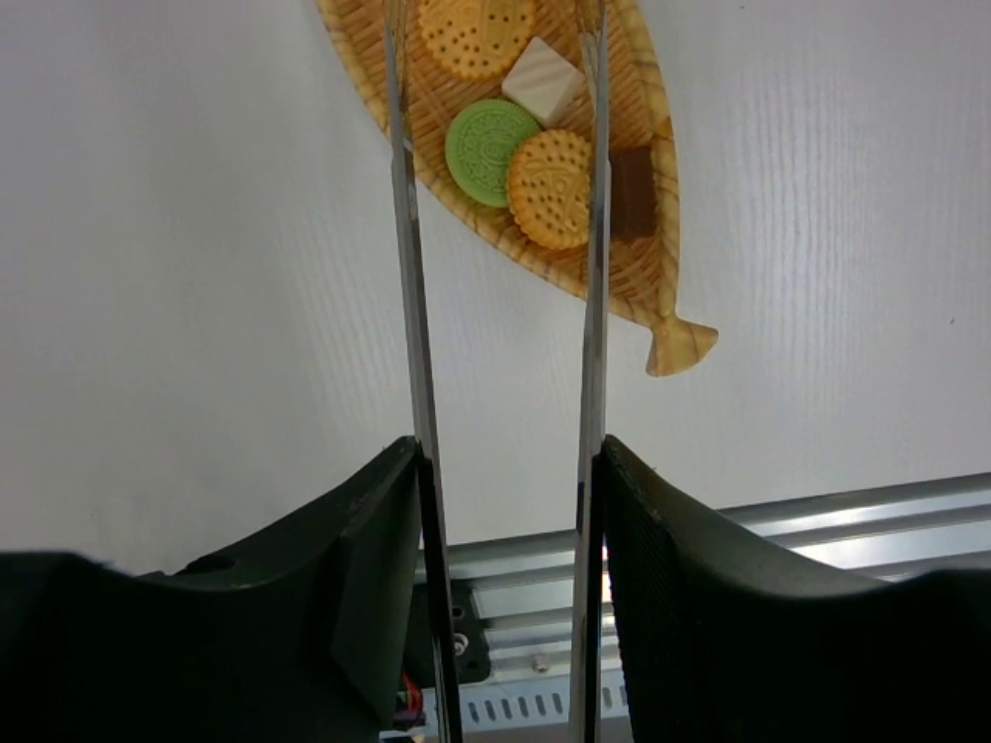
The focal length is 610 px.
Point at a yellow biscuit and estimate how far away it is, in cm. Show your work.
Position in the image: (548, 166)
Endpoints: (546, 246), (551, 130)
Size in pixels = sqrt((551 - 546)**2 + (246 - 130)**2) = 116 px
Actual size ~ 4.7 cm
Distance from the camera = focal length * actual size / size in pixels = 610 * 4.7 / 116 = 24.7 cm
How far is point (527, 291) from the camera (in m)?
0.295
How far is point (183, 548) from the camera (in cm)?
36.1
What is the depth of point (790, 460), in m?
0.318
